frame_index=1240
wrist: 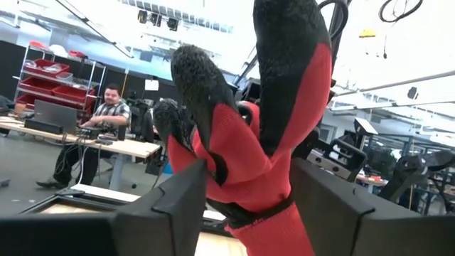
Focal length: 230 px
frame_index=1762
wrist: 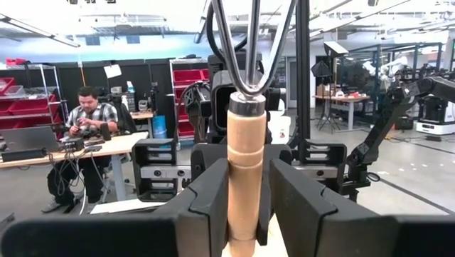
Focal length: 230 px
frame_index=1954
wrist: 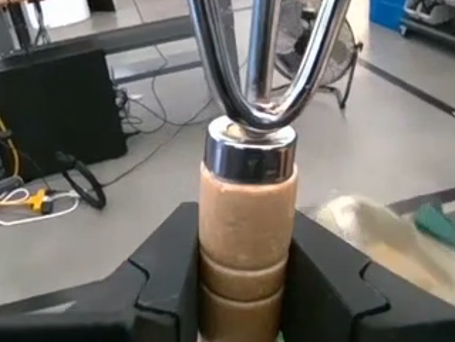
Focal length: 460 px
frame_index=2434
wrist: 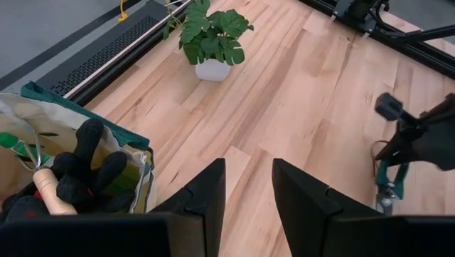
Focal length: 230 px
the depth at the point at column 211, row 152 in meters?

The point at column 211, row 152 appears at a camera distance of 0.40 m.

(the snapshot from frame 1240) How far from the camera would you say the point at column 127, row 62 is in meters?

By my estimate, the point at column 127, row 62 is 5.06 m from the camera.

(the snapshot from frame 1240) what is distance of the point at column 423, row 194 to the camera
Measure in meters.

The camera sees the point at column 423, row 194 at a depth of 4.33 m.

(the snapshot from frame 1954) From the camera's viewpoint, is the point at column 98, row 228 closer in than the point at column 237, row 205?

No

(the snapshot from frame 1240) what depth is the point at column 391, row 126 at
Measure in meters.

From where the picture was taken, the point at column 391, row 126 is about 4.91 m away.

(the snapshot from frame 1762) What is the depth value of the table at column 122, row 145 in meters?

Along the camera's viewing axis, the table at column 122, row 145 is 2.16 m out.

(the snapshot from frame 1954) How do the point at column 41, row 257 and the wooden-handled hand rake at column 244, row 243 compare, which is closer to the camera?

From the camera's viewpoint, the closer of the point at column 41, row 257 and the wooden-handled hand rake at column 244, row 243 is the wooden-handled hand rake at column 244, row 243.

